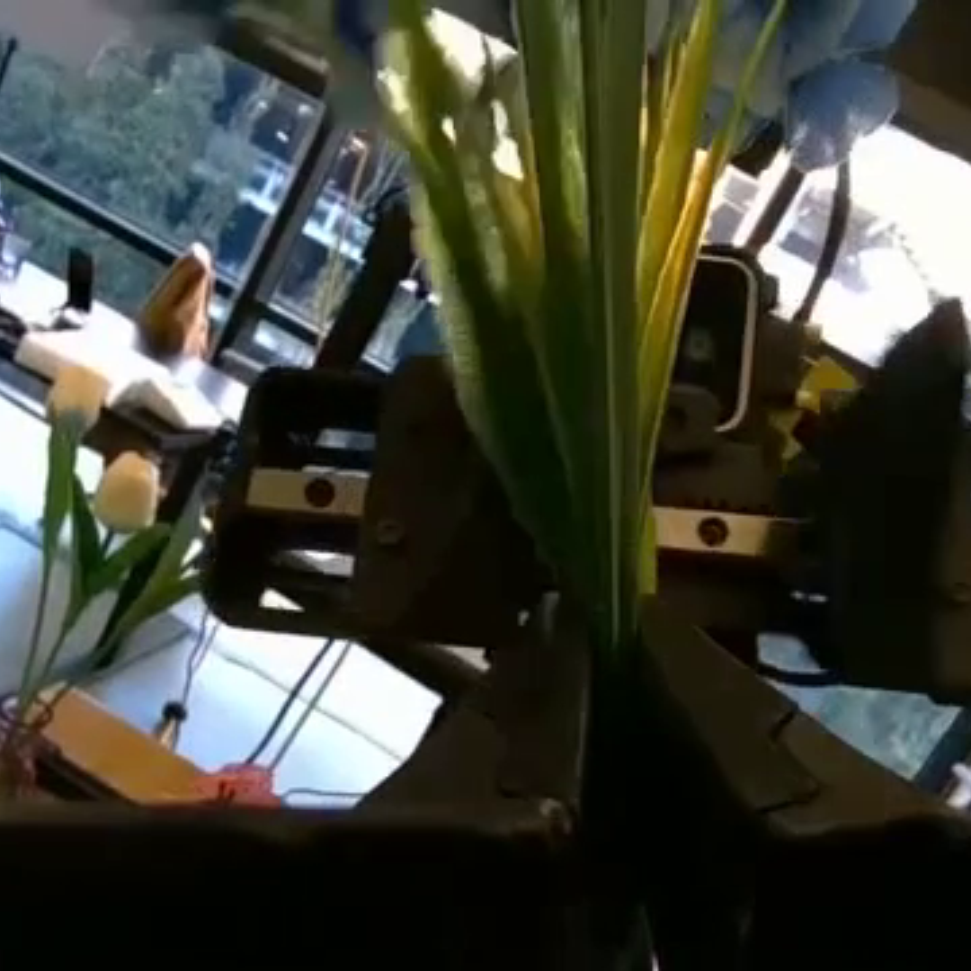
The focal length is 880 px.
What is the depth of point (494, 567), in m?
0.17
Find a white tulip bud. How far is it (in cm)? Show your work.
Location: (128, 497)
Edge pixels: (116, 532), (141, 458)
Apparent size = sqrt((141 - 116)**2 + (532 - 458)**2) = 78 px
True size ~ 4.3 cm
Distance = focal length * true size / apparent size = 880 * 4.3 / 78 = 48.5 cm
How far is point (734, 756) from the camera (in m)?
0.07
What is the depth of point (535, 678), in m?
0.08
